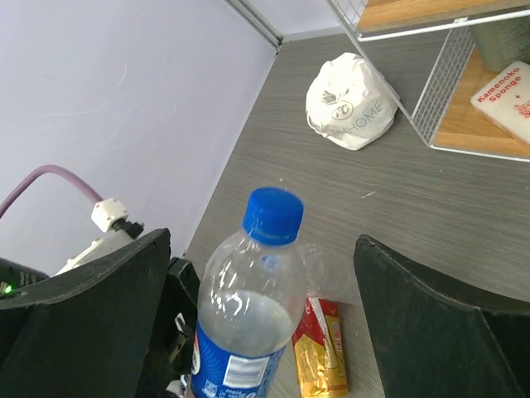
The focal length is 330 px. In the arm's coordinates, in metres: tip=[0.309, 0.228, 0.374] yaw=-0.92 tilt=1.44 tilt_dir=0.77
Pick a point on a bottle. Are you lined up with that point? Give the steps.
Bottle: at (252, 290)
Where the gripper would land if lowered vertically: (281, 246)
Gap right in the picture ~ -0.030 m
Gap up in the picture ~ -0.013 m
Picture right, in the arm's axes = (cos(yaw), sin(yaw)) = (cos(-0.92), sin(-0.92)) = (0.606, -0.796)
Picture up, in the arm's axes = (-sin(yaw), cos(yaw)) = (0.796, 0.606)
Move = gap right * picture right + gap up * picture up = -0.030 * (0.606, -0.796) + (-0.013) * (0.796, 0.606) = (-0.029, 0.016) m
New position = tip + move = (0.309, 0.228) + (-0.029, 0.016) = (0.280, 0.244) m
Length of the move = sqrt((-0.029)**2 + 0.016**2) = 0.033 m
Lined up (within 0.02 m)? 0.033 >= 0.02, so no
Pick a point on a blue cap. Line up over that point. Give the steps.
Blue cap: at (275, 211)
Where the gripper would land if lowered vertically: (281, 246)
Gap right in the picture ~ 0.005 m
Gap up in the picture ~ 0.014 m
Picture right, in the arm's axes = (cos(yaw), sin(yaw)) = (cos(-0.92), sin(-0.92)) = (0.606, -0.796)
Picture up, in the arm's axes = (-sin(yaw), cos(yaw)) = (0.796, 0.606)
Move = gap right * picture right + gap up * picture up = 0.005 * (0.606, -0.796) + 0.014 * (0.796, 0.606) = (0.014, 0.005) m
New position = tip + move = (0.309, 0.228) + (0.014, 0.005) = (0.323, 0.233) m
Length of the move = sqrt(0.014**2 + 0.005**2) = 0.015 m
Lined up already (within 0.02 m)? 0.015 < 0.02, so yes
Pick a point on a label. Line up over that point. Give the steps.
Label: at (221, 373)
Where the gripper would land if lowered vertically: (281, 246)
Gap right in the picture ~ -0.082 m
Gap up in the picture ~ -0.053 m
Picture right, in the arm's axes = (cos(yaw), sin(yaw)) = (cos(-0.92), sin(-0.92)) = (0.606, -0.796)
Picture up, in the arm's axes = (-sin(yaw), cos(yaw)) = (0.796, 0.606)
Move = gap right * picture right + gap up * picture up = -0.082 * (0.606, -0.796) + (-0.053) * (0.796, 0.606) = (-0.092, 0.033) m
New position = tip + move = (0.309, 0.228) + (-0.092, 0.033) = (0.217, 0.261) m
Length of the move = sqrt((-0.092)**2 + 0.033**2) = 0.098 m
Lined up already (within 0.02 m)? 0.098 >= 0.02, so no
